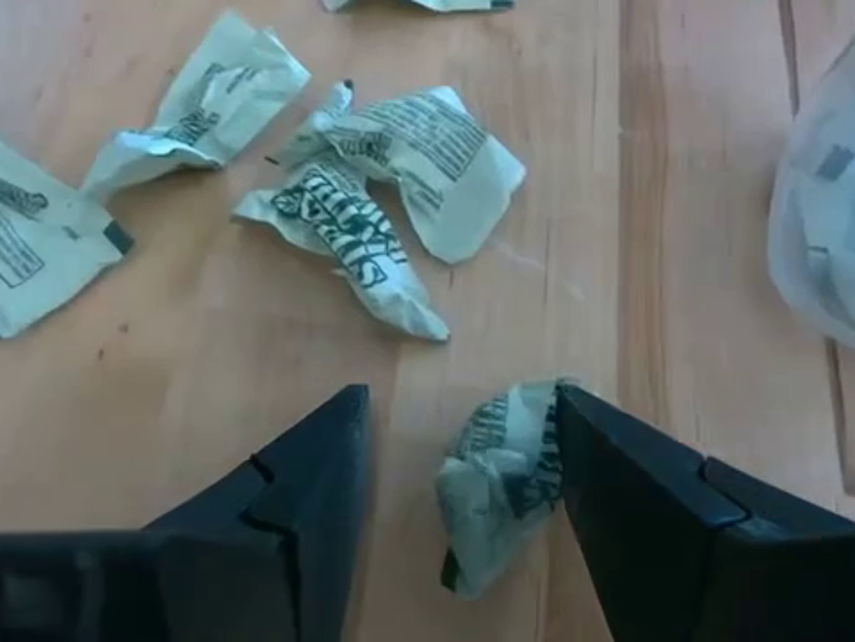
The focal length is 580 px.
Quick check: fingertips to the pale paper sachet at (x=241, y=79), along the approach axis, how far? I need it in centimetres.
4.1

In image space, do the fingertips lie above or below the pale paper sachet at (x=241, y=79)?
below

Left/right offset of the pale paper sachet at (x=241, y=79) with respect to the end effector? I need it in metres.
left: 0.050

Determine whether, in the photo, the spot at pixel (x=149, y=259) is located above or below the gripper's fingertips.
above

